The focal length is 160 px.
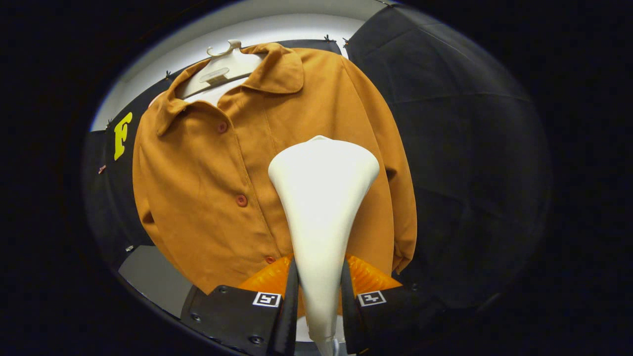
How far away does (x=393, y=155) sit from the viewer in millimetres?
187

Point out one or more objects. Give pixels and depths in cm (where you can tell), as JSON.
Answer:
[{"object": "small square black-and-white marker", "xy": [267, 298], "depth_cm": 6.0}, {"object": "black wall", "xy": [454, 148], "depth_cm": 36.3}, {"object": "steamer", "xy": [322, 207], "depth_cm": 11.8}, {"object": "pale hanger", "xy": [222, 61]}, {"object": "shirt", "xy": [207, 187], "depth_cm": 16.1}]

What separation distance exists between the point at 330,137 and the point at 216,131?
132 mm

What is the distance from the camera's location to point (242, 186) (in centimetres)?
16.5

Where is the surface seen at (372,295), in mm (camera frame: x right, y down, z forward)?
(27, 67, 62)

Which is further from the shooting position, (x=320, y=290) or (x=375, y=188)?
(x=375, y=188)

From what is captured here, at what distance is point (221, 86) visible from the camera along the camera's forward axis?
0.148m

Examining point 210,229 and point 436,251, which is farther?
point 436,251

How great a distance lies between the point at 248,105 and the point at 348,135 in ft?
0.405

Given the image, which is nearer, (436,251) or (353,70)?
(353,70)

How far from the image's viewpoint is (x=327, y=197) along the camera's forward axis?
12.0 cm

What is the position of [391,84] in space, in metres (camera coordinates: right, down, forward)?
(0.317, -0.512, 0.534)

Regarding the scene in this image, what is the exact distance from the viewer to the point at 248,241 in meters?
0.177

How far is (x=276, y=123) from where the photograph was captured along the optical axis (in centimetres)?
16.4

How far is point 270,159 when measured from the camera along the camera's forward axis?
167mm

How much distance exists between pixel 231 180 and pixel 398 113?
2.214 ft

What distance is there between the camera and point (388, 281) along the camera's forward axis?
0.081 meters

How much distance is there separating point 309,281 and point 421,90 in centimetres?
67.6
